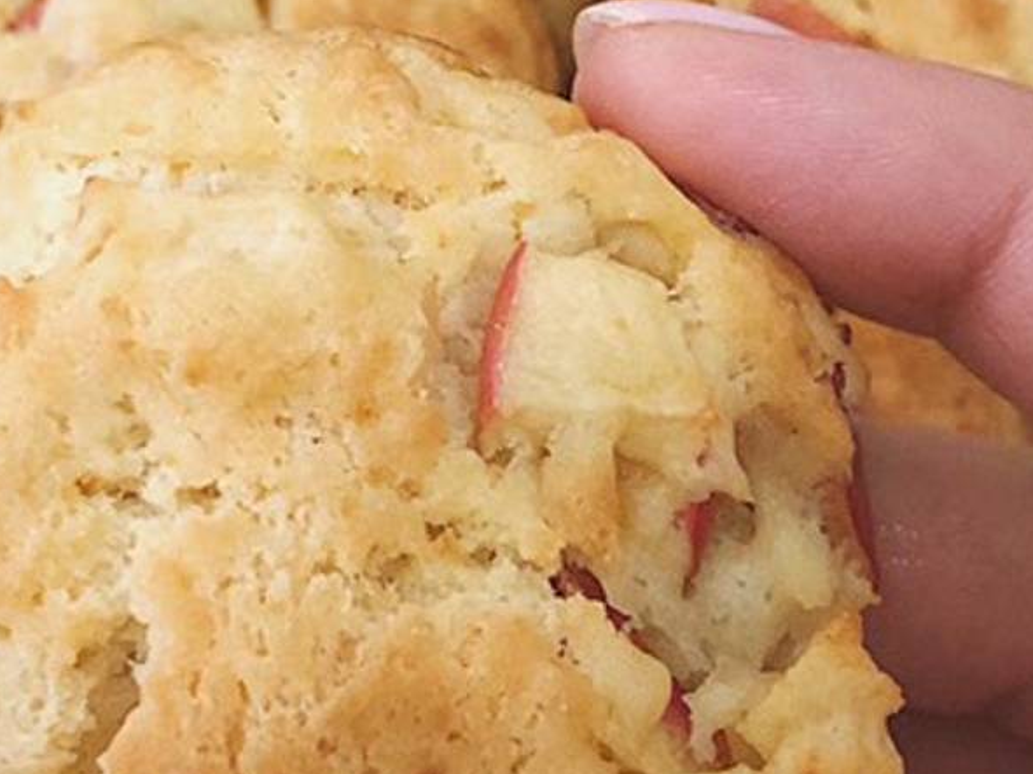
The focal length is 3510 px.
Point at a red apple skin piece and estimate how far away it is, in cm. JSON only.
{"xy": [497, 338], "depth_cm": 21.0}
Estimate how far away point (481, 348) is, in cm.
21.1
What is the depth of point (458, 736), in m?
0.203
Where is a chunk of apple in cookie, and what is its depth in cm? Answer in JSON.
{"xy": [591, 355], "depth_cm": 21.0}
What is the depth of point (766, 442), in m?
0.219
